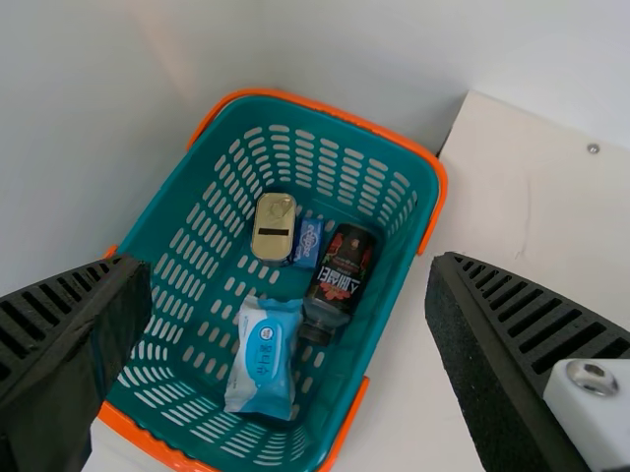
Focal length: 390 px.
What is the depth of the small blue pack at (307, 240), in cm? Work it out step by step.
Physical span ≈ 7.6 cm
Edge pixels: (303, 268), (312, 218)
Span in pixels = sqrt((312 - 303)^2 + (268 - 218)^2) = 51 px
Distance from the camera = focal length * physical span / span in pixels = 390 * 7.6 / 51 = 58.1 cm
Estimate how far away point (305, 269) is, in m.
0.561
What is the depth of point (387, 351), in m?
0.392
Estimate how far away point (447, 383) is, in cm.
38.1
